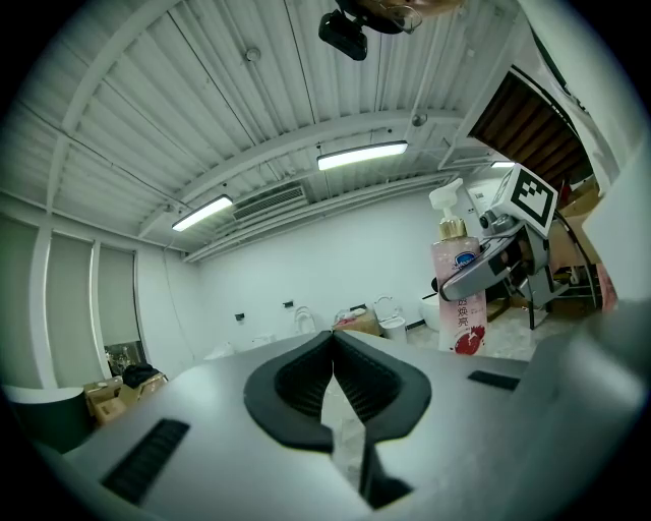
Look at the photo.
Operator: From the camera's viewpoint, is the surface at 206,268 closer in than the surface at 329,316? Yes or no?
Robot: No.
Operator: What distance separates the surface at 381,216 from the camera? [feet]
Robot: It's roughly 9.1 feet from the lens.
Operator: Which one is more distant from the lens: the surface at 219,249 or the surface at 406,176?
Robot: Looks like the surface at 219,249.
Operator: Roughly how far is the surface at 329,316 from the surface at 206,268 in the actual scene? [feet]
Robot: I'd say 9.8 feet.
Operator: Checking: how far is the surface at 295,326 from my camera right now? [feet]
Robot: 8.1 feet or so.
